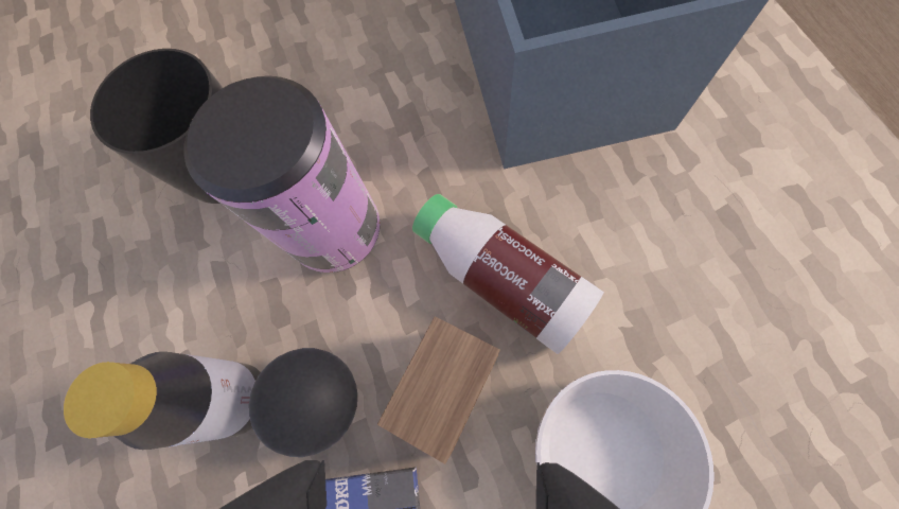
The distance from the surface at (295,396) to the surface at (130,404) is 7 cm.
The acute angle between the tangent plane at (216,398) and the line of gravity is 0 deg.
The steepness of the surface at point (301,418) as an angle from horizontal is 25 deg.
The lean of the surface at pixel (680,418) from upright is 9 deg.
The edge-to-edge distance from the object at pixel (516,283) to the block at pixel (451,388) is 2 cm.
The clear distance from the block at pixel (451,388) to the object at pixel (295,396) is 2 cm.
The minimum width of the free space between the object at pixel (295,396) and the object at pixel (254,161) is 5 cm.
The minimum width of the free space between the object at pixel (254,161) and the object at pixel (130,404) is 7 cm.
